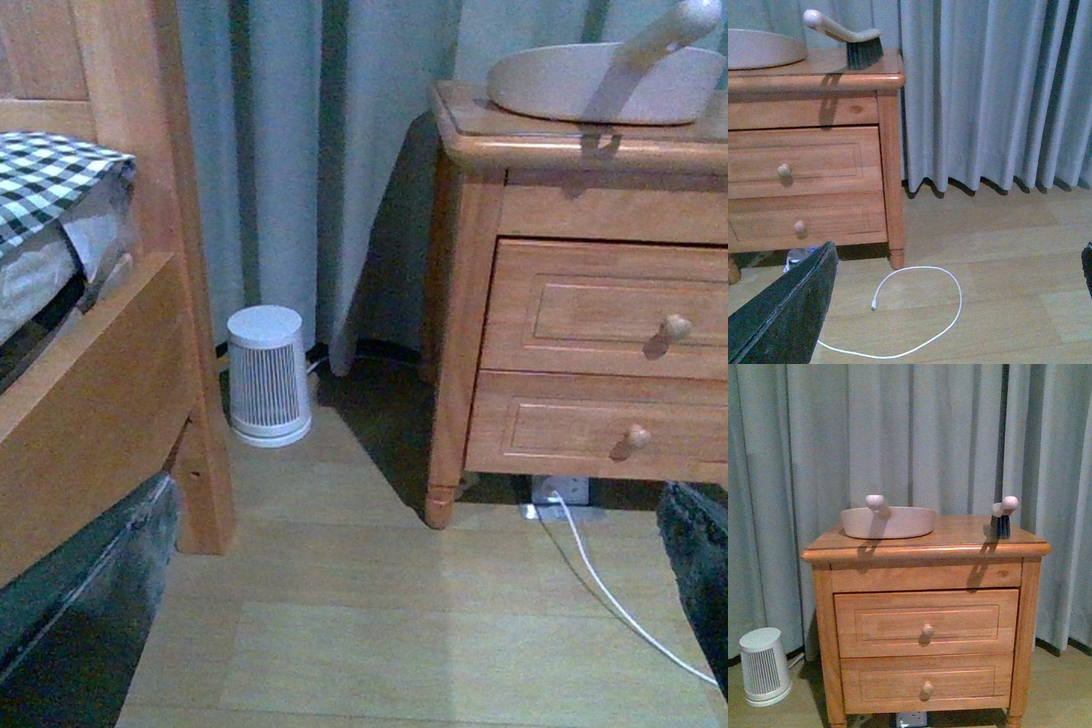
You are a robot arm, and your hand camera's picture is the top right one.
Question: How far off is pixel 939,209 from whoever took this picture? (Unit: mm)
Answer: 1094 mm

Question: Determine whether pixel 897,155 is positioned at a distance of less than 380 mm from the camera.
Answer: no

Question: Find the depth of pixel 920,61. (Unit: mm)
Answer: 854 mm

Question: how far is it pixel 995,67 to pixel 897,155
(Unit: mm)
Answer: 466 mm

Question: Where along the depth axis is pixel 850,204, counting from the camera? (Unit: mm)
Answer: 685 mm

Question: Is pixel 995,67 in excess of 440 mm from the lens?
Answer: yes

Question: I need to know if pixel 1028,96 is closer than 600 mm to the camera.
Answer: no

